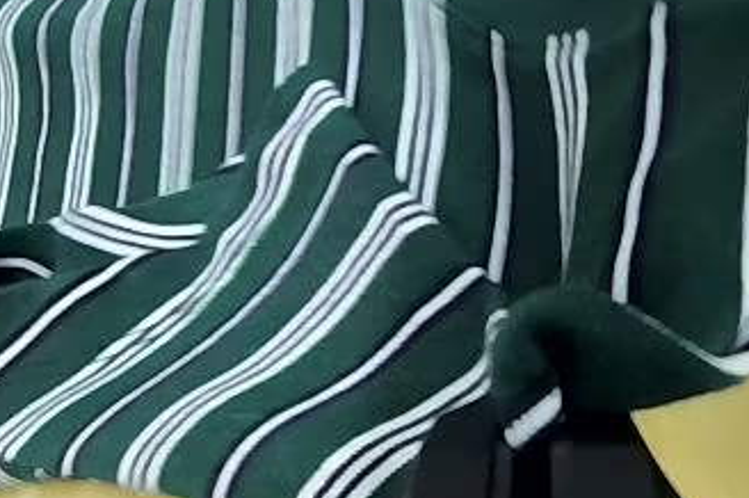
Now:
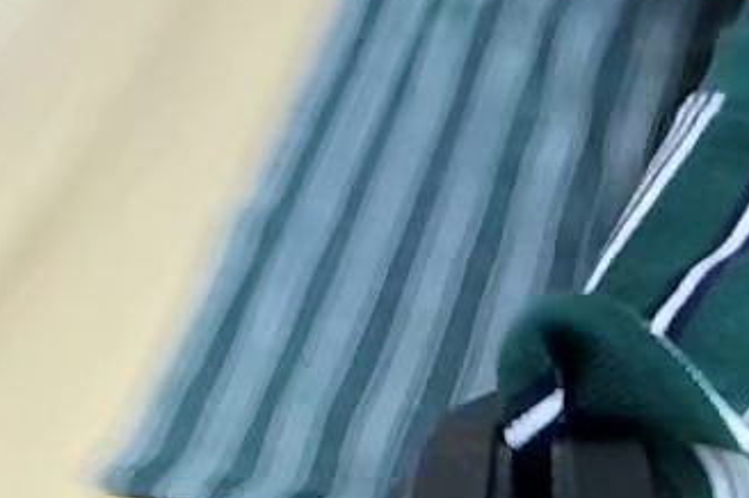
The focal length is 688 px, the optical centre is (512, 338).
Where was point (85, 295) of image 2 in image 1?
out of view
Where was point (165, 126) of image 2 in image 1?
out of view
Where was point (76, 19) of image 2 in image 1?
out of view
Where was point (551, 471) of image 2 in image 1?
on the gripper
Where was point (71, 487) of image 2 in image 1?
out of view
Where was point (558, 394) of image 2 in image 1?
on the gripper
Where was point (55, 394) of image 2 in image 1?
out of view
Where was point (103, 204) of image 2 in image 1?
out of view
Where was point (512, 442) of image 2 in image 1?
on the gripper
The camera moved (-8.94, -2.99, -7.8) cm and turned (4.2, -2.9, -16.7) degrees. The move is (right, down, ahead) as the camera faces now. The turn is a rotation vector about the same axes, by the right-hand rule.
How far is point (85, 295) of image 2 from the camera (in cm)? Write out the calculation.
In image 1: out of view, so can't triangulate
Depth by eye ≈ 34.0 cm
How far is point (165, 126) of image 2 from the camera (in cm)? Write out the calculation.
In image 1: out of view, so can't triangulate
Depth by eye ≈ 38.1 cm
